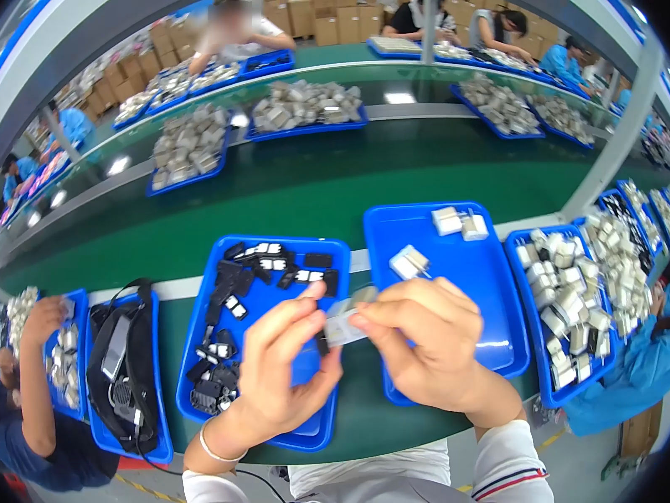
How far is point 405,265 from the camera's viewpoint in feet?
1.316

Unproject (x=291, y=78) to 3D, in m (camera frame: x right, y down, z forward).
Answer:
(-0.187, -0.786, 0.964)

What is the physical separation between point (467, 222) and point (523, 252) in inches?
4.96

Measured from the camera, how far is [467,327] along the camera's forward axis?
0.424 ft

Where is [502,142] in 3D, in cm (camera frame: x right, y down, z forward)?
(54.9, -34.7, 65.0)

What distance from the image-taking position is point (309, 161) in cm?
67.3

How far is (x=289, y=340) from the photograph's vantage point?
0.140m

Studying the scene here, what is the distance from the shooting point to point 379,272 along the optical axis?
39.9 centimetres

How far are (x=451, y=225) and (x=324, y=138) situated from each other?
44.7cm

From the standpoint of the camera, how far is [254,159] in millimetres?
648

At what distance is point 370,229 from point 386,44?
110.3 centimetres

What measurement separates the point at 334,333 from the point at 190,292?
0.352 m

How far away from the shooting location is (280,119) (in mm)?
560

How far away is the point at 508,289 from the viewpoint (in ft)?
1.180

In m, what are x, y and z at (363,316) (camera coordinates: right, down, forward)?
(0.018, 0.042, 0.163)

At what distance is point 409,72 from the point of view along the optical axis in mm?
1264
